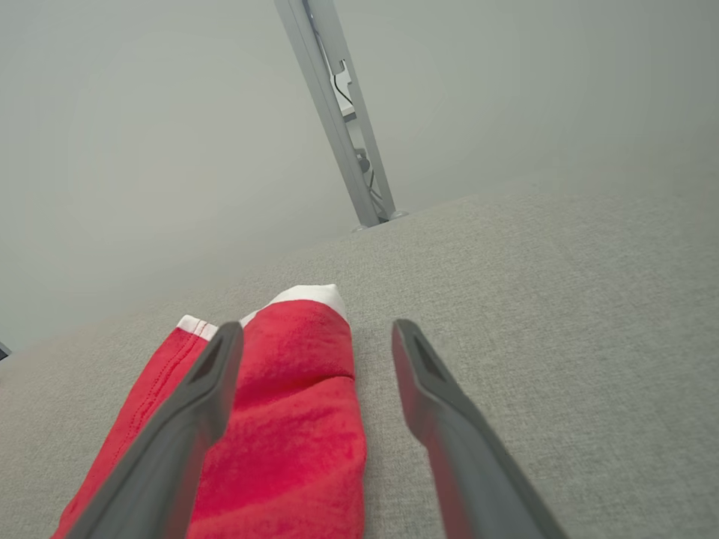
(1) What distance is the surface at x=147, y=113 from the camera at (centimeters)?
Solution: 58.3 cm
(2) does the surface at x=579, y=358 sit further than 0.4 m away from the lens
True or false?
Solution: false
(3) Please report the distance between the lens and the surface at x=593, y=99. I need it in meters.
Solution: 0.610 m
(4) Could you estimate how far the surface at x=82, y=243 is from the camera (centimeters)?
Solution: 68.7 cm
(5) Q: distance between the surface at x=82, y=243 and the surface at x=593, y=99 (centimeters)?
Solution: 93.0 cm
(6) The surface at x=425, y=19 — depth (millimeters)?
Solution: 551 mm
